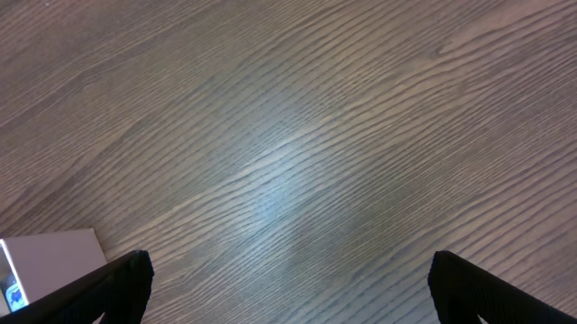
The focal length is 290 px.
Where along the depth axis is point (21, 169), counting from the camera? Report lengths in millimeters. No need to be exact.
369 millimetres.

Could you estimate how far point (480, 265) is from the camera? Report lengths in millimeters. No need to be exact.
310 millimetres.

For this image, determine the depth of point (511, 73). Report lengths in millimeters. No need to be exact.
337 millimetres.

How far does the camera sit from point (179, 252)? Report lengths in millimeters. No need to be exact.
337 millimetres.

